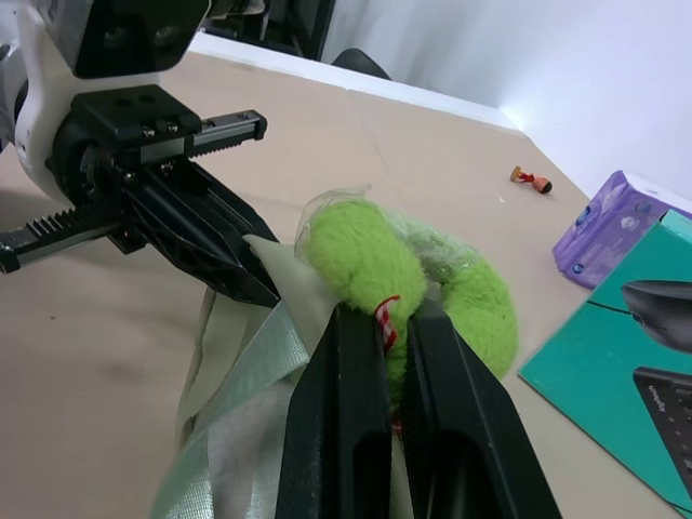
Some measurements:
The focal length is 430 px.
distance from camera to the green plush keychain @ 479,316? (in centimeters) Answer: 9.9
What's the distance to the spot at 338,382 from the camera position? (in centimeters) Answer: 6.6
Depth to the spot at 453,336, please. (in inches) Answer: 2.9
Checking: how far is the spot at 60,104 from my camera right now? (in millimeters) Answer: 144
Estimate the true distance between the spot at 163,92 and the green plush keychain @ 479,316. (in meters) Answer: 0.142
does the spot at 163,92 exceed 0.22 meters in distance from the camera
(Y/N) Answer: N
